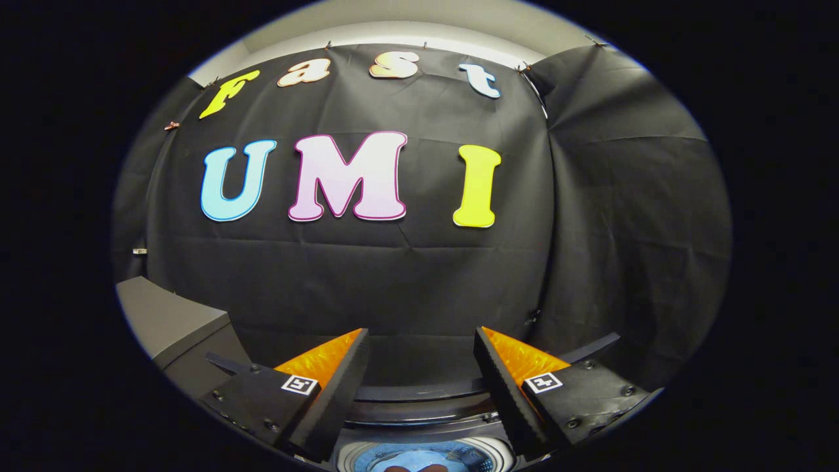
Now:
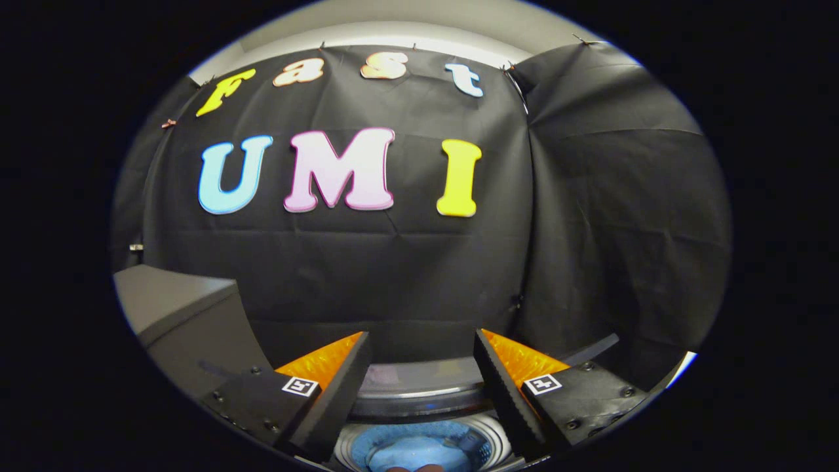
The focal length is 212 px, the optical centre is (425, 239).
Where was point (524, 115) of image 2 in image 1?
[544, 118]
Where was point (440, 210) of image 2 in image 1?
[457, 220]
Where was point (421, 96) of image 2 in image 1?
[434, 97]
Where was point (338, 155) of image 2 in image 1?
[346, 160]
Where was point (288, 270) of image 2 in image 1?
[293, 282]
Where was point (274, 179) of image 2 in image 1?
[278, 186]
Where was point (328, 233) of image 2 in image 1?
[335, 245]
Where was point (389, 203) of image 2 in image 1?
[401, 213]
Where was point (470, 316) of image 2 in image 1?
hidden
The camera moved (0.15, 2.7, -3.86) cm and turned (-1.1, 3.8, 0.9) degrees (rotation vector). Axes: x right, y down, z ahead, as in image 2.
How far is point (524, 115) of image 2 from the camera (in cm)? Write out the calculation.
In image 1: (544, 118)
Lens distortion: too large to triangulate
Depth by eye: about 61.8 cm
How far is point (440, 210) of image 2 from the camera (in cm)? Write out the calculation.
In image 1: (457, 220)
Lens distortion: small
Corrected for the turn = (457, 220) rotated by (1.1, -3.8, -0.9) degrees = (442, 216)
Parallax in y = 216 - 210 = 6 px, too small to triangulate
Depth by eye: about 55.8 cm
